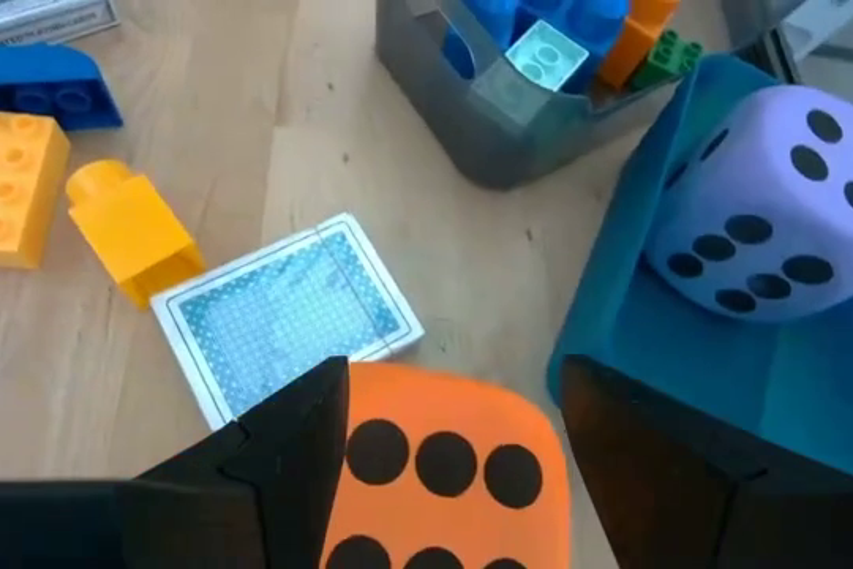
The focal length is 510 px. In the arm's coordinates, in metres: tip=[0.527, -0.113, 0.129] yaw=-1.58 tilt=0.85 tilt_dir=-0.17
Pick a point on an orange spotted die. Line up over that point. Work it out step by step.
Orange spotted die: pixel (439, 459)
Going straight down, the gripper lands at: (417, 413)
Offset right in the image ≈ 0.006 m
Offset up in the image ≈ -0.012 m
Image right, in the arm's axes = (cos(yaw), sin(yaw)) = (cos(-1.58), sin(-1.58)) = (-0.009, -1.000)
Image up, in the arm's axes = (-sin(yaw), cos(yaw)) = (1.000, -0.009)
Move = offset right × image right + offset up × image up = 0.006 × (-0.009, -1.000) + (-0.012) × (1.000, -0.009) = (-0.012, -0.006) m
Target = tip + move = (0.527, -0.113) + (-0.012, -0.006) = (0.515, -0.119) m
Distance to move = √((-0.012)² + (-0.006)²) = 0.013 m
Lined up already (within 0.02 m)? 0.013 < 0.02, so yes
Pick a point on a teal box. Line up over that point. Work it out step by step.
Teal box: pixel (638, 316)
Going straight down, the gripper lands at: (417, 413)
Offset right in the image ≈ 0.130 m
Offset up in the image ≈ 0.071 m
Image right, in the arm's axes = (cos(yaw), sin(yaw)) = (cos(-1.58), sin(-1.58)) = (-0.009, -1.000)
Image up, in the arm's axes = (-sin(yaw), cos(yaw)) = (1.000, -0.009)
Move = offset right × image right + offset up × image up = 0.130 × (-0.009, -1.000) + 0.071 × (1.000, -0.009) = (0.070, -0.131) m
Target = tip + move = (0.527, -0.113) + (0.070, -0.131) = (0.597, -0.244) m
Distance to move = √(0.070² + (-0.131)²) = 0.149 m
Lined up already (within 0.02 m)? 0.149 ≥ 0.02, so no
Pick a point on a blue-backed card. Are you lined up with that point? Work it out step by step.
Blue-backed card: pixel (291, 316)
Going straight down, the gripper lands at: (417, 413)
Offset right in the image ≈ -0.039 m
Offset up in the image ≈ 0.050 m
Image right, in the arm's axes = (cos(yaw), sin(yaw)) = (cos(-1.58), sin(-1.58)) = (-0.009, -1.000)
Image up, in the arm's axes = (-sin(yaw), cos(yaw)) = (1.000, -0.009)
Move = offset right × image right + offset up × image up = -0.039 × (-0.009, -1.000) + 0.050 × (1.000, -0.009) = (0.050, 0.039) m
Target = tip + move = (0.527, -0.113) + (0.050, 0.039) = (0.577, -0.074) m
Distance to move = √(0.050² + 0.039²) = 0.063 m
Lined up (within 0.02 m)? 0.063 ≥ 0.02, so no
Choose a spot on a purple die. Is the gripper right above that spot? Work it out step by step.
Purple die: pixel (781, 206)
Going straight down, the gripper lands at: (417, 413)
Offset right in the image ≈ 0.144 m
Offset up in the image ≈ 0.085 m
Image right, in the arm's axes = (cos(yaw), sin(yaw)) = (cos(-1.58), sin(-1.58)) = (-0.009, -1.000)
Image up, in the arm's axes = (-sin(yaw), cos(yaw)) = (1.000, -0.009)
Move = offset right × image right + offset up × image up = 0.144 × (-0.009, -1.000) + 0.085 × (1.000, -0.009) = (0.084, -0.145) m
Target = tip + move = (0.527, -0.113) + (0.084, -0.145) = (0.611, -0.258) m
Distance to move = √(0.084² + (-0.145)²) = 0.168 m
Lined up (within 0.02 m)? 0.168 ≥ 0.02, so no
